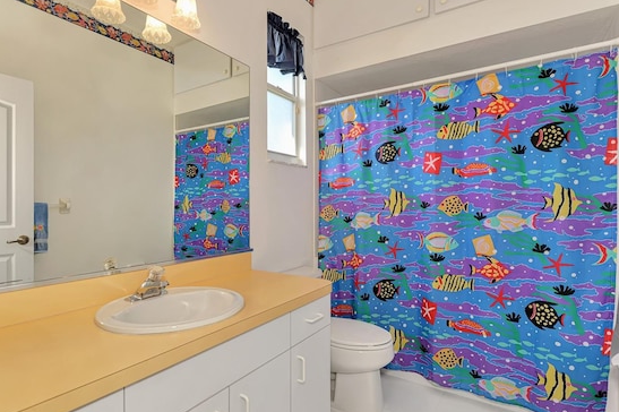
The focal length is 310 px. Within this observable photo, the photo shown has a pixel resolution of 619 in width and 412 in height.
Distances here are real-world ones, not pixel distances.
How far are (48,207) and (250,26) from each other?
141cm

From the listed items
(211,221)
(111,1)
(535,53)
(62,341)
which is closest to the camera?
(62,341)

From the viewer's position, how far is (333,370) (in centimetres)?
178

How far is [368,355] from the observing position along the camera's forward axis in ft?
5.51

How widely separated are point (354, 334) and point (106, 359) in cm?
134

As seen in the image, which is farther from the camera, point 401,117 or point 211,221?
point 401,117

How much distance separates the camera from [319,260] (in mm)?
2357

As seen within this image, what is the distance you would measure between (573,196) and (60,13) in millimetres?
2273

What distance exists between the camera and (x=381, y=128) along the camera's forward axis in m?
2.08

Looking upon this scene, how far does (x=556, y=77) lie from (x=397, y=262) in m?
1.27

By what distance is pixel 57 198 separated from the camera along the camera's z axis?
1.04 metres

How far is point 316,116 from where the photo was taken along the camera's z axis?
2350 millimetres

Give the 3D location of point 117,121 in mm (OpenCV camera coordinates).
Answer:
(-754, -330, 1212)

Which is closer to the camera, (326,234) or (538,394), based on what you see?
(538,394)

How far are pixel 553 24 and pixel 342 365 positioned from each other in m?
2.07

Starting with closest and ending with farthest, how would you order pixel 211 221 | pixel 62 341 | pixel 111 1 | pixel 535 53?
pixel 62 341 < pixel 111 1 < pixel 211 221 < pixel 535 53

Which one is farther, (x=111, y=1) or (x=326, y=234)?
(x=326, y=234)

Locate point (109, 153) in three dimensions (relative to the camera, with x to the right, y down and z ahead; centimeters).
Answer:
(-77, -20, 119)

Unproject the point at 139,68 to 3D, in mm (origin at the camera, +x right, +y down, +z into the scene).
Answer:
(-712, -575, 1297)

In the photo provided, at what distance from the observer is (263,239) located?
1.89 m

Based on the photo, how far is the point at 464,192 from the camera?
1804 mm

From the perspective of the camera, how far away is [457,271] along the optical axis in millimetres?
1828

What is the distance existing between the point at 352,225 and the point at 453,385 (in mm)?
1108
